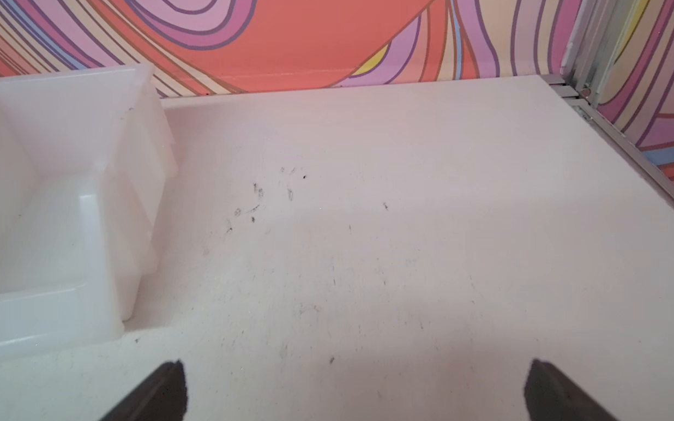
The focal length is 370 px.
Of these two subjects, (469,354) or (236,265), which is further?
(236,265)

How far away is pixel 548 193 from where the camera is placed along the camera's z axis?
0.272 metres

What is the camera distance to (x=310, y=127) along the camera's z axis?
1.152 feet

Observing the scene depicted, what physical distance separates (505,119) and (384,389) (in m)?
0.266

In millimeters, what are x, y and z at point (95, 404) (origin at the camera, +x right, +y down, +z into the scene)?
(-117, 87, 192)

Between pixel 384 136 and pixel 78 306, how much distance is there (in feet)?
0.818

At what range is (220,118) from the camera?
372mm

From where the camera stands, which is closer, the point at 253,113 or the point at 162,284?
the point at 162,284

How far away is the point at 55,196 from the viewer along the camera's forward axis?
0.292 metres

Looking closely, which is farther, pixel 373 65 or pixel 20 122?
pixel 373 65

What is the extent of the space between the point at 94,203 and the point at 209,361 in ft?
0.308

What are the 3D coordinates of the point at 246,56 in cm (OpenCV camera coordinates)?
(-10.6, -16.9, 42.0)

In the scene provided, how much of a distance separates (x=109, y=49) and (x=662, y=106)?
58.5cm

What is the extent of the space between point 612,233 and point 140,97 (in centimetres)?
32.8

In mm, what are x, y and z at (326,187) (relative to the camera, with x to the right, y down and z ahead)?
(-8, -18, 291)

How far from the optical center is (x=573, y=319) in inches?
8.09

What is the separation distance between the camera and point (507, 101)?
0.365 metres

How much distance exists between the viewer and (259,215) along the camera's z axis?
274 mm

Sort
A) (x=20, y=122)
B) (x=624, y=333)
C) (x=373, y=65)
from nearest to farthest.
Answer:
(x=624, y=333)
(x=20, y=122)
(x=373, y=65)

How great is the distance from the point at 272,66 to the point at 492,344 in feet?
1.178

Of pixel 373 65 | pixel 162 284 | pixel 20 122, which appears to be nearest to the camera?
pixel 162 284

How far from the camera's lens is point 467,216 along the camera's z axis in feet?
0.857

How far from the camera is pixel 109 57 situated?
41.7 centimetres
